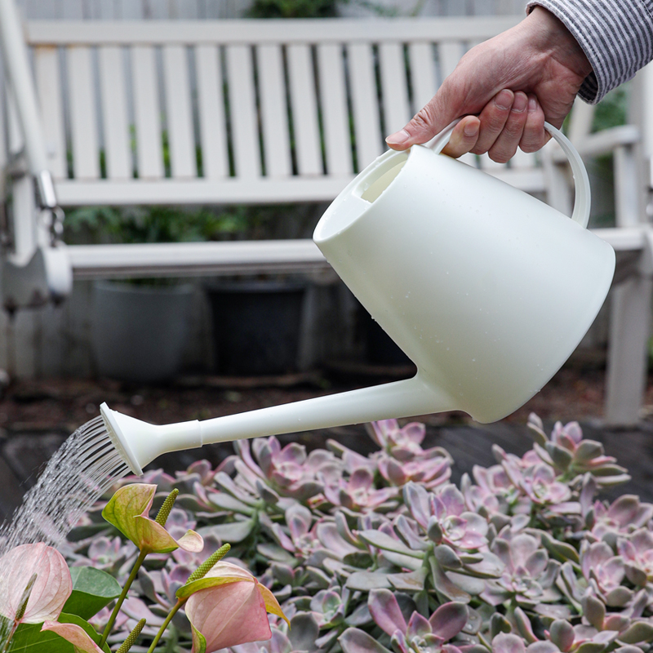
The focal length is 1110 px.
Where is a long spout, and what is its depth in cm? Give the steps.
Location: (274, 419)
Edges: (115, 441), (446, 395)
Apparent size = sqrt((446 - 115)^2 + (441 - 395)^2) = 334 px
Actual size: about 25.1 cm
Depth = focal length * actual size / apparent size = 1110 * 25.1 / 334 = 83.4 cm
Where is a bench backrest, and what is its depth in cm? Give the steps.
Location: (238, 102)
Edges: (14, 139), (516, 20)
Apparent size = sqrt((516 - 14)^2 + (139 - 20)^2) = 516 px
Actual size: about 97.3 cm
Depth = focal length * actual size / apparent size = 1110 * 97.3 / 516 = 209.3 cm
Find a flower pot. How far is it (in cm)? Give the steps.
Location: (139, 330)
Edges: (112, 377), (168, 286)
Apparent size = sqrt((168 - 112)^2 + (377 - 286)^2) = 107 px
Actual size: about 22.3 cm
Depth = focal length * actual size / apparent size = 1110 * 22.3 / 107 = 231.3 cm
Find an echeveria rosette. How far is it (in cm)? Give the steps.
Location: (575, 453)
Edges: (528, 425), (625, 481)
Apparent size = sqrt((625 - 528)^2 + (481 - 425)^2) = 112 px
Actual size: about 9.9 cm
Depth = focal length * actual size / apparent size = 1110 * 9.9 / 112 = 98.1 cm
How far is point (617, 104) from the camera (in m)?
2.51
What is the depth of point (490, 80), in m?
0.91
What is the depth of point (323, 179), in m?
2.06
